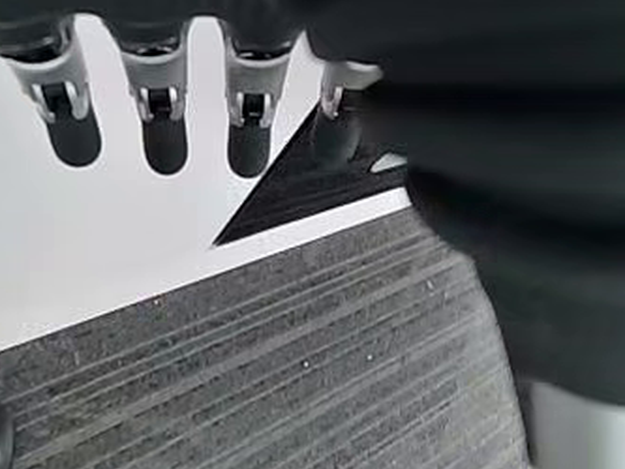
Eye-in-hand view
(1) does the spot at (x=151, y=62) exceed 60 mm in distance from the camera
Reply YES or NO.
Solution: YES
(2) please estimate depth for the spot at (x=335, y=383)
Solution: 707 mm
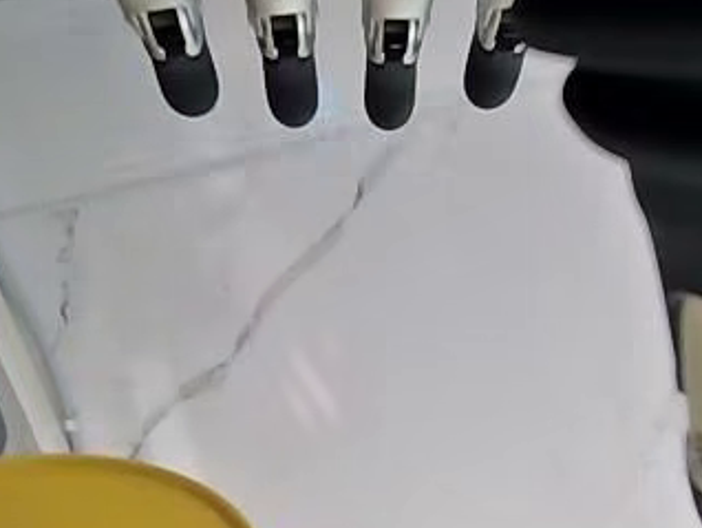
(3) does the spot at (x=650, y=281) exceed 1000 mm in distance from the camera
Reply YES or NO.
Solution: NO
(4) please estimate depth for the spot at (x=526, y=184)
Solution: 578 mm
